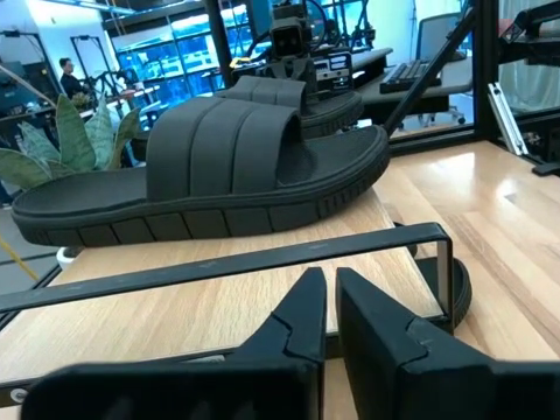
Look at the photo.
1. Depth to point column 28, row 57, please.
406.4 cm.
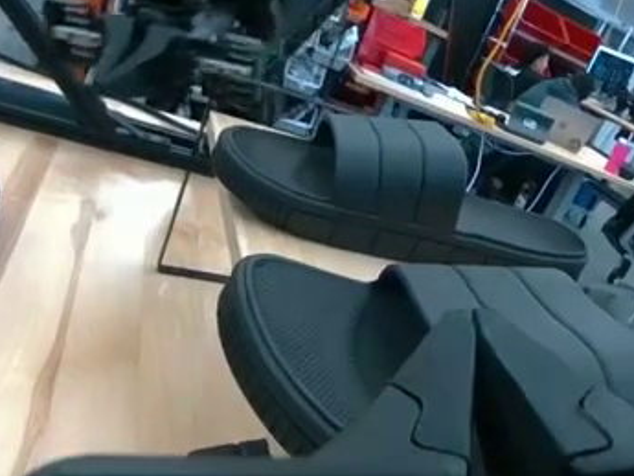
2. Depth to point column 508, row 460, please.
7.5 cm.
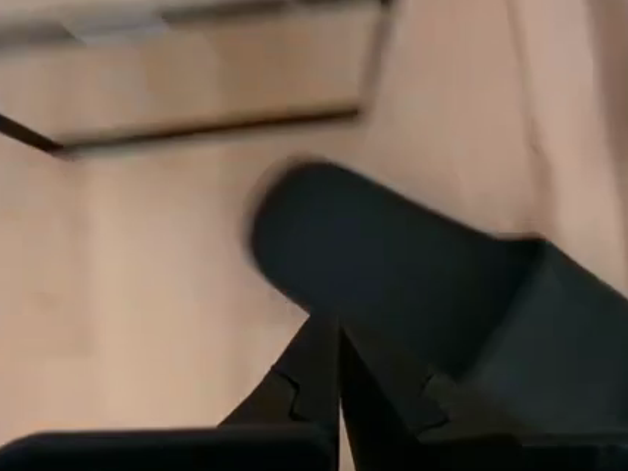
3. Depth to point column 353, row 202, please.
29.1 cm.
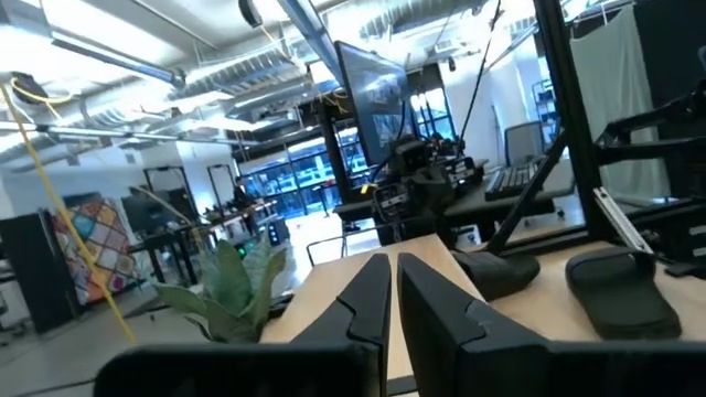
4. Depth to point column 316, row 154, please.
494.7 cm.
